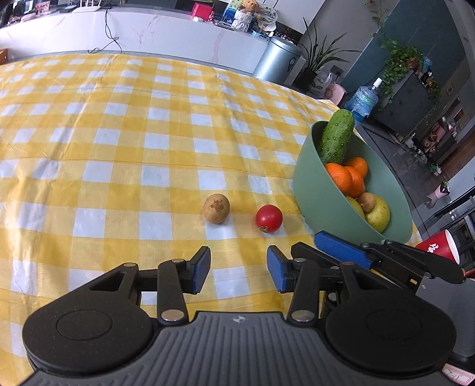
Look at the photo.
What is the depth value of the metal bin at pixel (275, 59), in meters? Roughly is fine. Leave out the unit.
1.32
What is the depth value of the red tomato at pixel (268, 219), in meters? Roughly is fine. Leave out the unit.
0.22
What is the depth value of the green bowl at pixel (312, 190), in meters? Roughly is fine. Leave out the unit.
0.23
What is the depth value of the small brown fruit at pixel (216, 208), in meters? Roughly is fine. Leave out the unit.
0.20
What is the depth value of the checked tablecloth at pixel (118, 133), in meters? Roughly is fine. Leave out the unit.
0.23
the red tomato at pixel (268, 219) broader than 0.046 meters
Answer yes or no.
No
